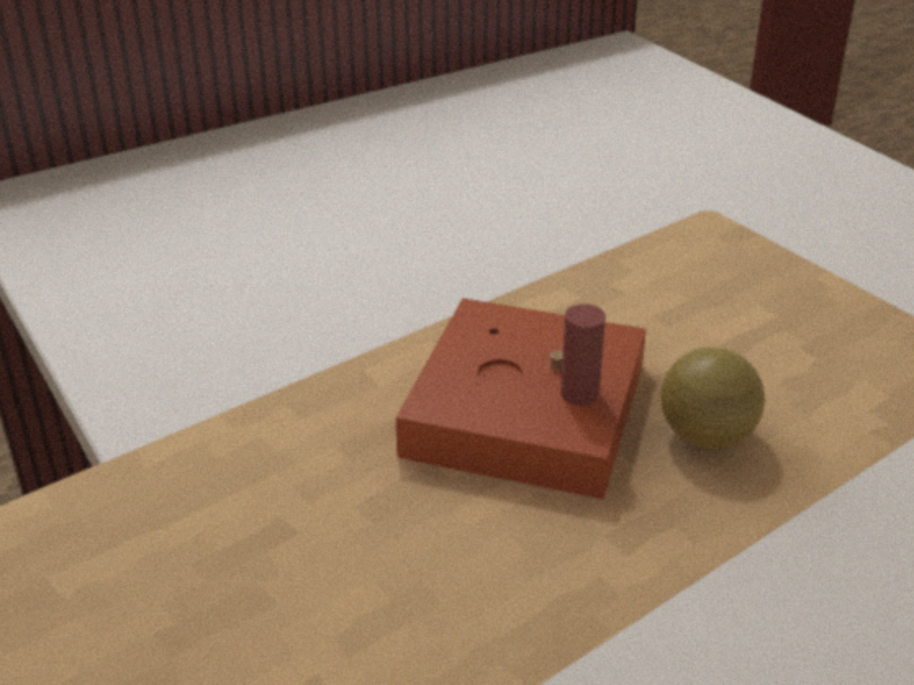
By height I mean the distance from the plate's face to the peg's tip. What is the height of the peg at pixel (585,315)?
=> 62 mm
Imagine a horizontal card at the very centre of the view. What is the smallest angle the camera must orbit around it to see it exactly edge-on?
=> 36°
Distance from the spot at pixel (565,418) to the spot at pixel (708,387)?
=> 91 mm
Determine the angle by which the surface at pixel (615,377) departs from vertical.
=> 90°
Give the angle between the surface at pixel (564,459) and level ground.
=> 89°
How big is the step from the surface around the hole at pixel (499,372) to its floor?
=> 4 mm
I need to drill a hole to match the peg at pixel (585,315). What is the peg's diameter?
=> 25 mm
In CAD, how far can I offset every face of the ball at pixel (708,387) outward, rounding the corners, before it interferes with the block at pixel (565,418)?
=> 21 mm
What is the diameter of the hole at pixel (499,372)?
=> 30 mm
